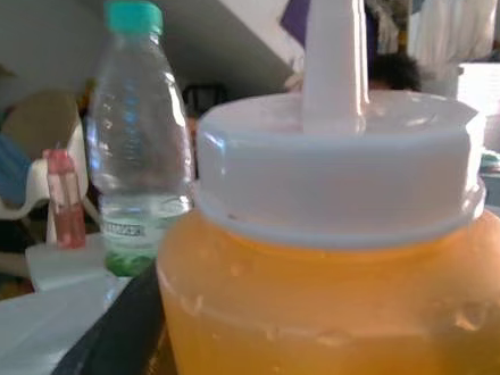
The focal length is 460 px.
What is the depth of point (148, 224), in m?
0.274
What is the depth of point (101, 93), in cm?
26.3
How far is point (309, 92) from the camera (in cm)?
6.1
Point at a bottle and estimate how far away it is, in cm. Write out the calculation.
Pixel: (140, 151)
Opposite edges: (89, 142), (185, 128)
Size in pixels = sqrt((185 - 89)^2 + (142 - 128)^2) = 97 px
Actual size ≈ 5.9 cm
Depth = focal length * actual size / size in pixels = 460 * 5.9 / 97 = 28.0 cm
